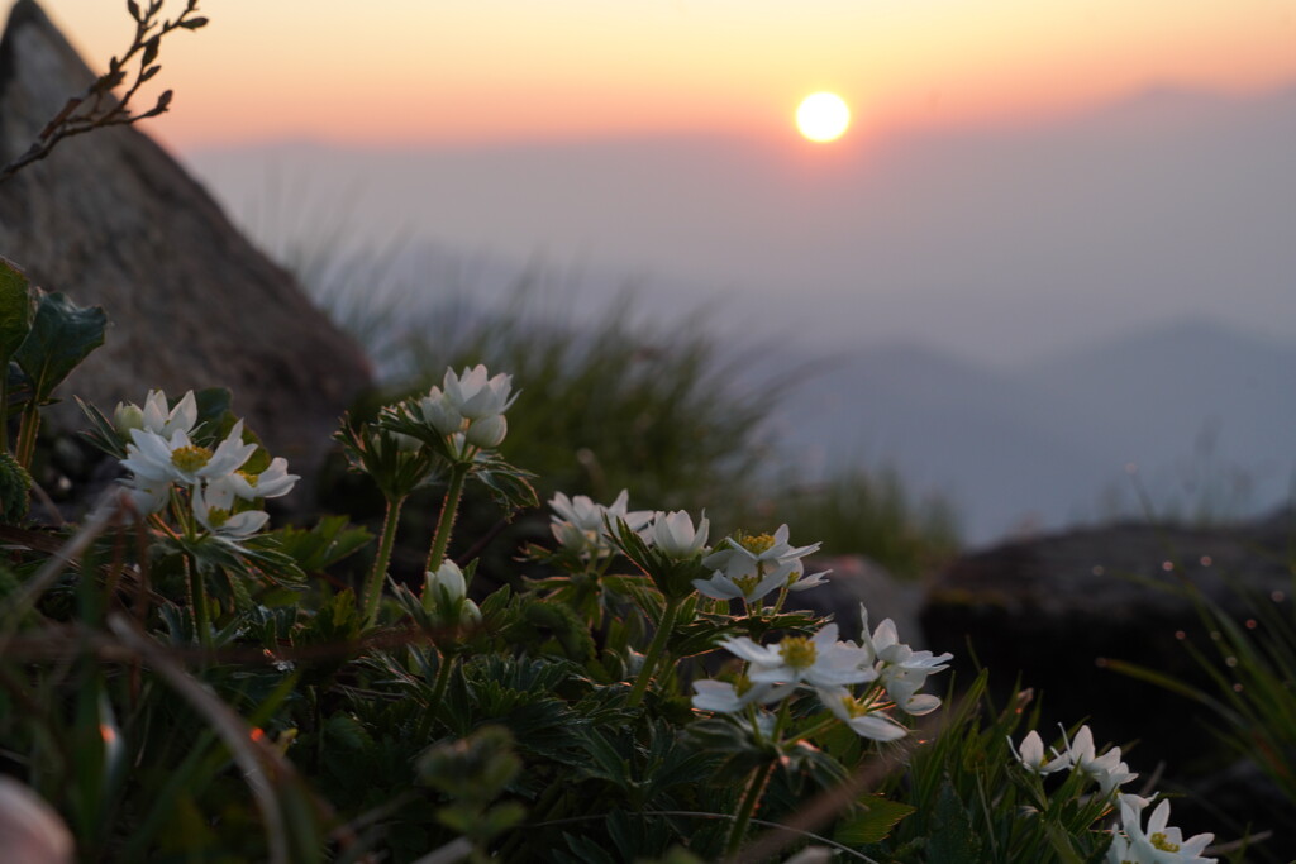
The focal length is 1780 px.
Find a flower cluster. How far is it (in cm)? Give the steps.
Position in the image: (830, 678)
Edges: (694, 683), (946, 667)
Apparent size = sqrt((946 - 694)^2 + (683 - 667)^2) = 253 px
Real size ≈ 5.8 cm
Depth = focal length * real size / apparent size = 1780 * 5.8 / 253 = 40.8 cm
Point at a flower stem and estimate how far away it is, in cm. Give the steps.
Position in the image: (381, 561)
Edges: (366, 626), (396, 497)
Apparent size = sqrt((396 - 366)^2 + (626 - 497)^2) = 132 px
Real size ≈ 3.7 cm
Depth = focal length * real size / apparent size = 1780 * 3.7 / 132 = 49.9 cm
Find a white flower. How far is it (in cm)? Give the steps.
Position in the image: (804, 659)
Edges: (720, 645), (876, 672)
Apparent size = sqrt((876 - 720)^2 + (672 - 645)^2) = 158 px
Real size ≈ 3.6 cm
Depth = focal length * real size / apparent size = 1780 * 3.6 / 158 = 40.6 cm
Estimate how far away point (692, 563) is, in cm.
45.7
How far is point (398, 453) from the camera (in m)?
0.50
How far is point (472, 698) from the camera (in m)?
0.45
